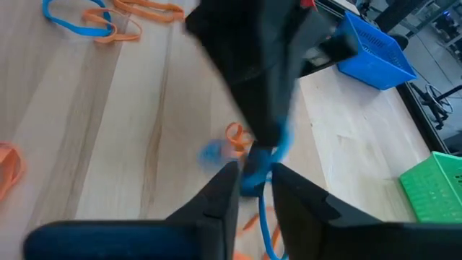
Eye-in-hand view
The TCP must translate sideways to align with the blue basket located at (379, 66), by 0.242 m right.
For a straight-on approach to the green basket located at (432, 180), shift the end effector 0.244 m right and 0.108 m down.
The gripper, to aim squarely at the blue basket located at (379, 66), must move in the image up.
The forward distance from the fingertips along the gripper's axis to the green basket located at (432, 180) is 0.159 m.
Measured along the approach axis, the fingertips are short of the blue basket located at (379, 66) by 0.319 m.
